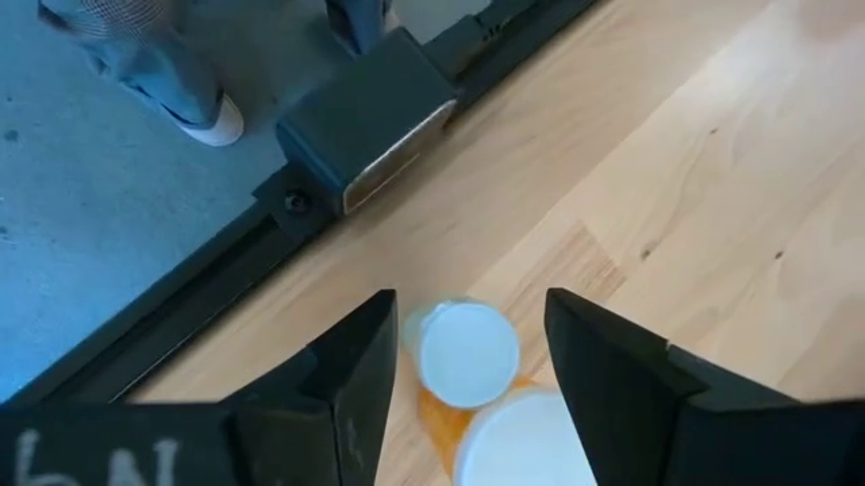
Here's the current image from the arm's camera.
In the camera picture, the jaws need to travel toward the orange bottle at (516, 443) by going down.
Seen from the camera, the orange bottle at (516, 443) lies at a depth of 10.9 centimeters.
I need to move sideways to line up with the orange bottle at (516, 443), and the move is 1.1 centimeters to the right.
